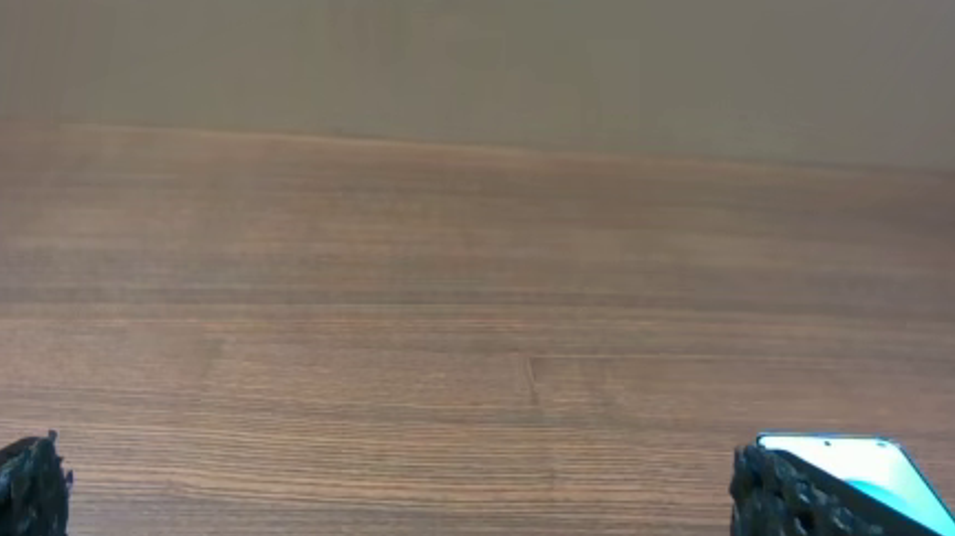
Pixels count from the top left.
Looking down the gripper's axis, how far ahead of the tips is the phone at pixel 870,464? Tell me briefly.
169 mm.
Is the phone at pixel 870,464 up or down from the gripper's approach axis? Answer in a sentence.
To aim directly at the phone at pixel 870,464, the end effector must shift, in its own frame, down.
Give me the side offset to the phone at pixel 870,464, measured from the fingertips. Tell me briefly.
For the phone at pixel 870,464: 205 mm to the right.
